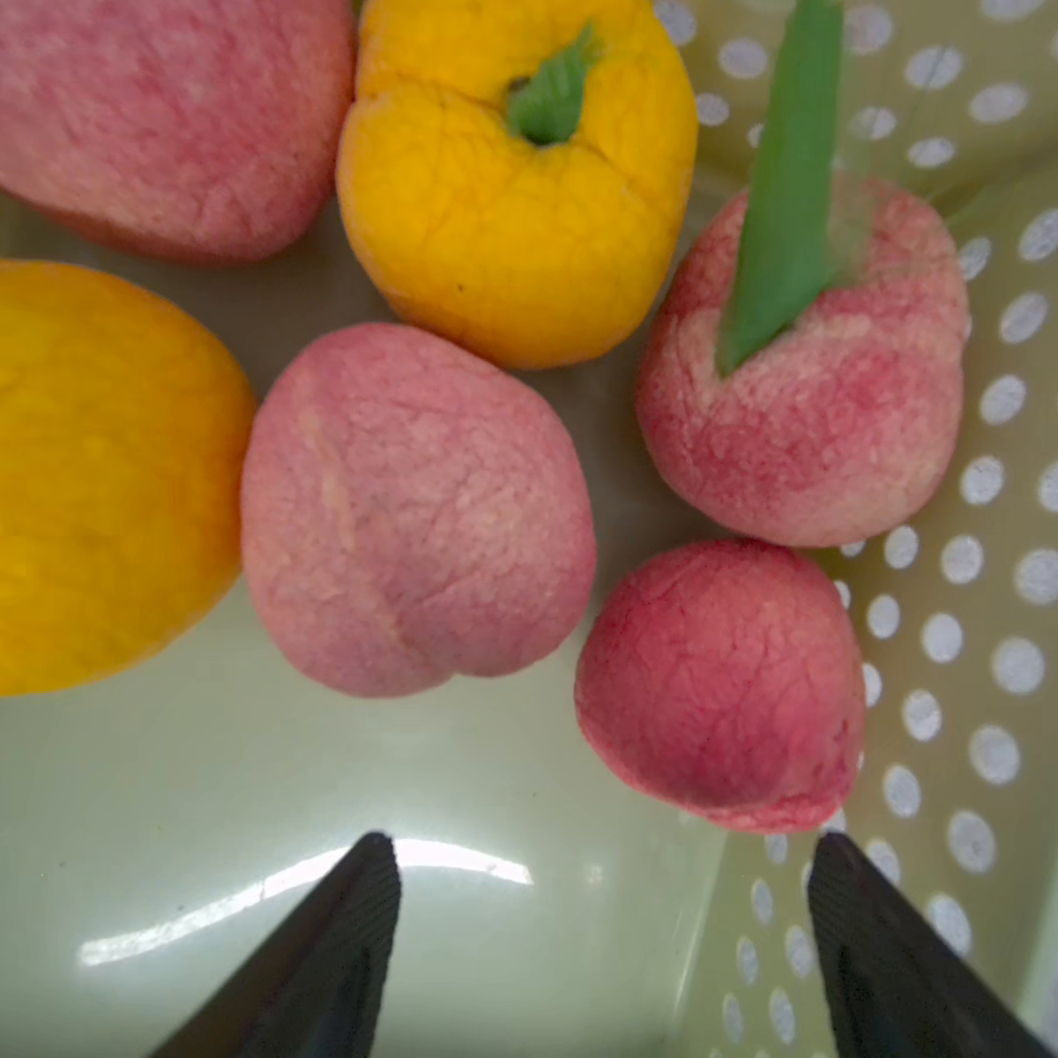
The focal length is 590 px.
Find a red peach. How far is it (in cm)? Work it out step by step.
Pixel: (808, 446)
Edge pixels: (647, 350), (961, 373)
Apparent span = √((961 - 647)² + (373 - 350)²) = 315 px
True span ≈ 5.7 cm
Distance from the camera = focal length · true span / apparent span = 590 · 5.7 / 315 = 10.7 cm
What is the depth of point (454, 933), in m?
0.159
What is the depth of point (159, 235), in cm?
10.0
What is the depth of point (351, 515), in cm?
9.0
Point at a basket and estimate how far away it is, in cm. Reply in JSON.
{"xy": [56, 853], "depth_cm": 13.2}
